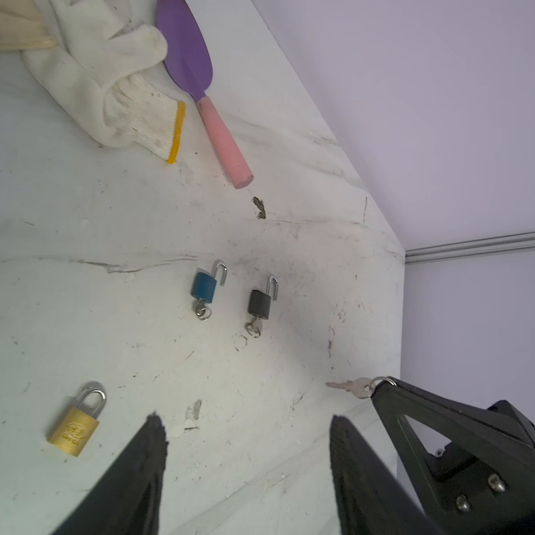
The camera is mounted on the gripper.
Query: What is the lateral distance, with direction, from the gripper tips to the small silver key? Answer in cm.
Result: 7.1 cm right.
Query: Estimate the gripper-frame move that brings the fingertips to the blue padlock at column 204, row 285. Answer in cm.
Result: 4.6 cm left, 7.2 cm down, 21.2 cm forward.
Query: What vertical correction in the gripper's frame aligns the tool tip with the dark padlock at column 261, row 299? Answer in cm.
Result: 12.0 cm down.
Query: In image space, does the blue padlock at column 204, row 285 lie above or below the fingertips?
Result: Above.
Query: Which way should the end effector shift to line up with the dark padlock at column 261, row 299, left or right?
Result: Right.
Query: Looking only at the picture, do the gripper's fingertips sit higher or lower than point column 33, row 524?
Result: Higher.
